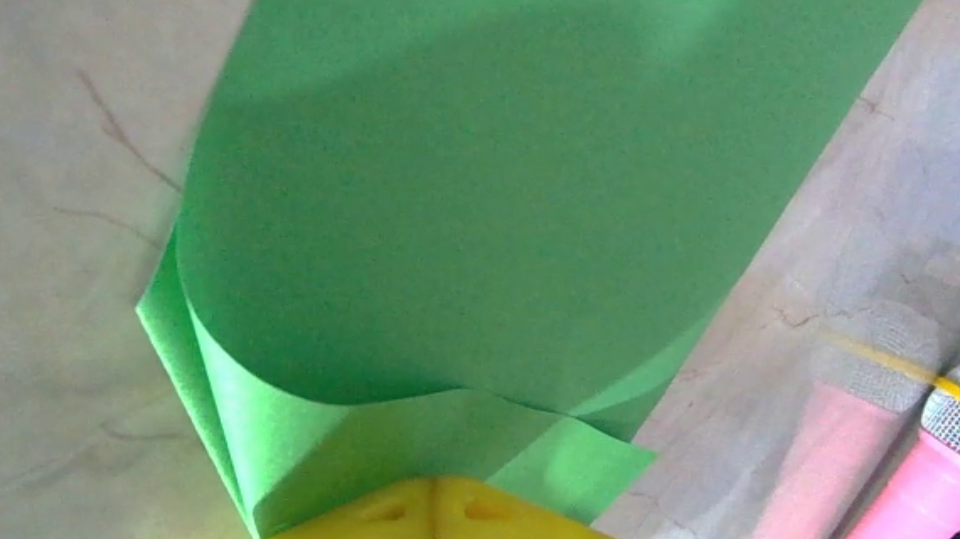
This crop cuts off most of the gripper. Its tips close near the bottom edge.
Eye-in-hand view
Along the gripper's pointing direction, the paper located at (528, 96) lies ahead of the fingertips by 0.7 centimeters.
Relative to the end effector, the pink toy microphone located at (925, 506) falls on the right.
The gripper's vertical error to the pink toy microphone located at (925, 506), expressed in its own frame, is 15.0 centimeters down.
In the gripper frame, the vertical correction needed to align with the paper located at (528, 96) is 5.7 centimeters up.
